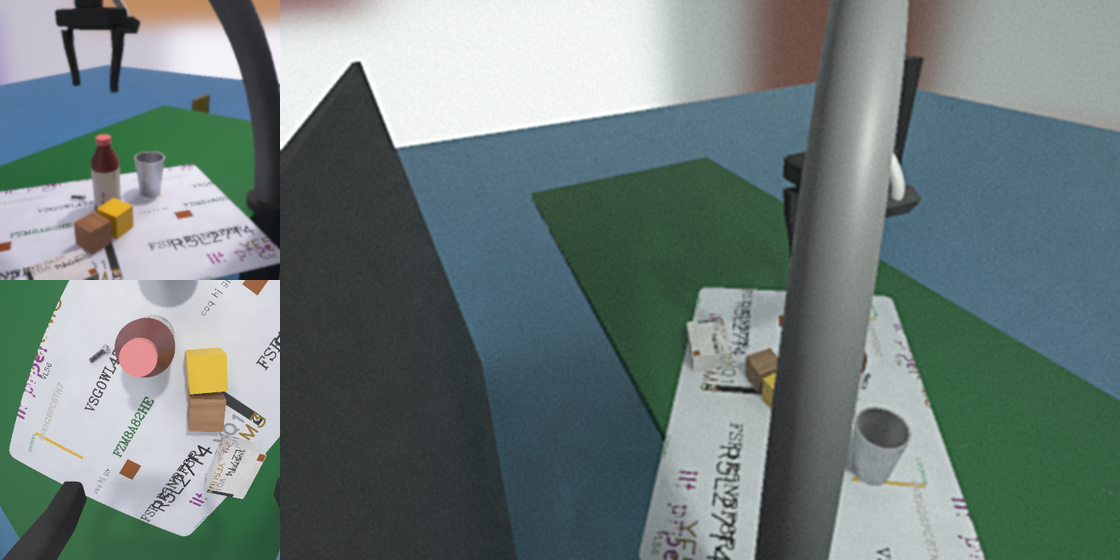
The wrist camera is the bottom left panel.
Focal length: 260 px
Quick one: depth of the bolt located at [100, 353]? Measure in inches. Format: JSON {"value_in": 13.9}
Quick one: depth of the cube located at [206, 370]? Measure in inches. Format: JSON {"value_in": 12.1}
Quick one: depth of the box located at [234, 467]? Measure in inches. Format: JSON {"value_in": 14.7}
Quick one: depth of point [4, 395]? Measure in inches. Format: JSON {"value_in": 16.2}
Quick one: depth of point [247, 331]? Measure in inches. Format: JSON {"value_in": 12.8}
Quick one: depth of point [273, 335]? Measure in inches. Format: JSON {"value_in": 12.6}
